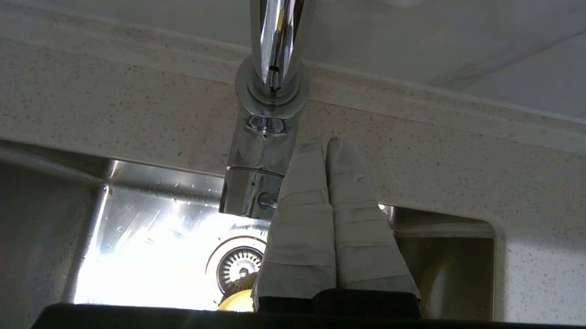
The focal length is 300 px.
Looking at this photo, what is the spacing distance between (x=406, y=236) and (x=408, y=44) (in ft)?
1.03

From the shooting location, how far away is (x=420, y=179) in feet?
0.93

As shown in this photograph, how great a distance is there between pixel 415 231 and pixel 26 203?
0.47 metres

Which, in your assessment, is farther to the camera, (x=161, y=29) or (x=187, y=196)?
(x=187, y=196)

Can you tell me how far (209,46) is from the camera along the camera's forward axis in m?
0.23

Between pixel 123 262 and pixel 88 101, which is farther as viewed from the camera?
pixel 123 262

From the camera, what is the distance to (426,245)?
1.306 ft

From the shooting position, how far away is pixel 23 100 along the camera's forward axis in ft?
0.77

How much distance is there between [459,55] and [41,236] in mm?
476

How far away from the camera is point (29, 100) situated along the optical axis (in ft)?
0.77

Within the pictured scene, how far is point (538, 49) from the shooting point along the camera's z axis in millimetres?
191

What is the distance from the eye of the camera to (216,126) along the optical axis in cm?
25.9

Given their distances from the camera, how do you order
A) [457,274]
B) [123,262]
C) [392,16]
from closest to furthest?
[392,16] → [457,274] → [123,262]

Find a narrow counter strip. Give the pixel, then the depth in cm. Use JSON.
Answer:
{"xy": [115, 119], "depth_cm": 24.4}

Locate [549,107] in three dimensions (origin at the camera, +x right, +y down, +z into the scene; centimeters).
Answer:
(22.0, -5.0, 25.2)

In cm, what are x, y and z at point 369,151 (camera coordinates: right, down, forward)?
(7.3, -1.4, 28.2)

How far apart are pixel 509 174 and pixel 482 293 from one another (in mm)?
123

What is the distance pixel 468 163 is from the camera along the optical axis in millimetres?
290
